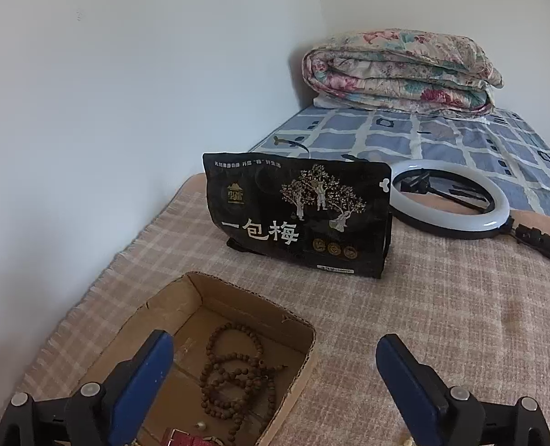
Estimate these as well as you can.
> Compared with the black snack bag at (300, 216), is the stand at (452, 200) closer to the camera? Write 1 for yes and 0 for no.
0
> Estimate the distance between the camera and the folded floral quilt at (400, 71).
Close to 0.821 m.
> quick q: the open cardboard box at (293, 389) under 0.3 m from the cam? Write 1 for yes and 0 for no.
1
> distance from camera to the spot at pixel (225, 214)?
I'd estimate 0.375 m.
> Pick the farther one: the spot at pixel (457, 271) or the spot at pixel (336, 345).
The spot at pixel (457, 271) sits farther back.
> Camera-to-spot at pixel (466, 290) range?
The camera is 0.276 m from the spot at pixel (466, 290).
